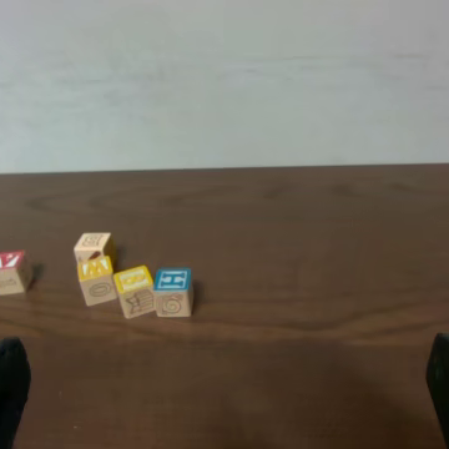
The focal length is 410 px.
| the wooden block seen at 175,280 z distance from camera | 13.4 in |
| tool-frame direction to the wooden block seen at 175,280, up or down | down |
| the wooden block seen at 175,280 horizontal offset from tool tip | left: 1.5 in |
